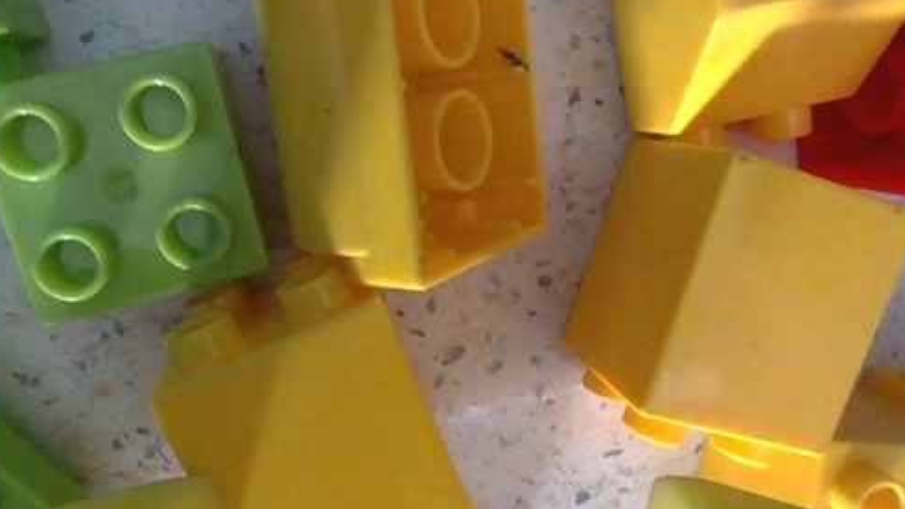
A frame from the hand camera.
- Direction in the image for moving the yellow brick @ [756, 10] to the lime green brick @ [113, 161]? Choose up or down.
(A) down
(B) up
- A
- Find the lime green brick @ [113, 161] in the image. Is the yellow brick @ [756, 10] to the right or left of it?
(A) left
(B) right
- B
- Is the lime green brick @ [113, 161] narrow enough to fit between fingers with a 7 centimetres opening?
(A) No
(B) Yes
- B
